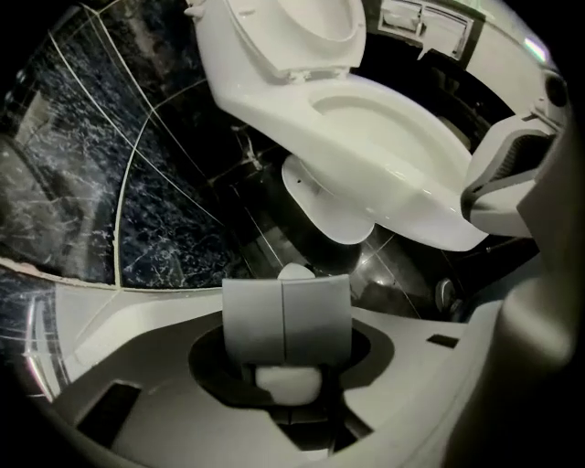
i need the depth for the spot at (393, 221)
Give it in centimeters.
15.6 cm
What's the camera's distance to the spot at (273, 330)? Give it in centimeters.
7.8 cm
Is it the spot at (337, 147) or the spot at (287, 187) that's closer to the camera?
the spot at (337, 147)
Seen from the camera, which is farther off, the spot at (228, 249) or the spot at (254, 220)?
the spot at (254, 220)
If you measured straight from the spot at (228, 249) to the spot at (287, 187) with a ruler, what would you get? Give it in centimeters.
34.9 cm
